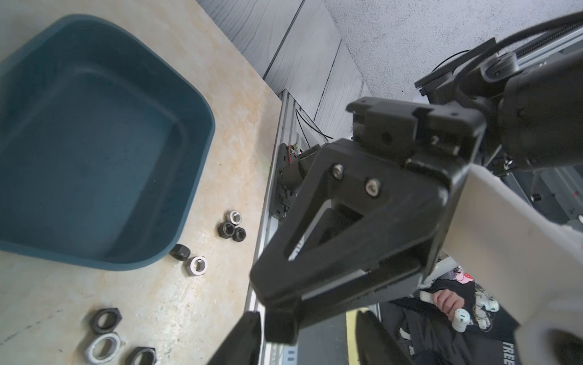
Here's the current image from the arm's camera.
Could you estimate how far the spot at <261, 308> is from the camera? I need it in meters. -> The estimated depth of the spot at <261, 308> from the camera is 0.349 m.
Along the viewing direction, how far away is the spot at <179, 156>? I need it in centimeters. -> The distance between the lens and the spot at <179, 156> is 33.0 cm.
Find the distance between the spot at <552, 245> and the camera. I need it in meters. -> The distance from the camera to the spot at <552, 245> is 0.064 m.
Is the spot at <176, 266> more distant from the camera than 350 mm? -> No.
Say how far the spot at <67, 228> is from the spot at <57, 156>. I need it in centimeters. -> A straight line from the spot at <67, 228> to the spot at <57, 156> would be 7.1 cm long.
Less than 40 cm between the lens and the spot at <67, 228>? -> Yes.
